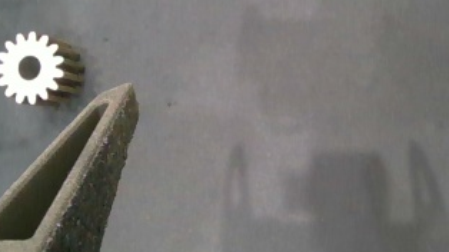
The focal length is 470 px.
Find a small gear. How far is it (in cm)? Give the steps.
Position in the image: (39, 69)
Edge pixels: (35, 104), (43, 34)
Span in the image = √((43 − 35)² + (104 − 34)²) = 70 px
Real span ≈ 4.0 cm
Depth = focal length × real span / span in the image = 470 × 4.0 / 70 = 26.9 cm
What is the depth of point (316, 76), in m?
0.27
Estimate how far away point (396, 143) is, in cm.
26.7
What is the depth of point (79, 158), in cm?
9.7
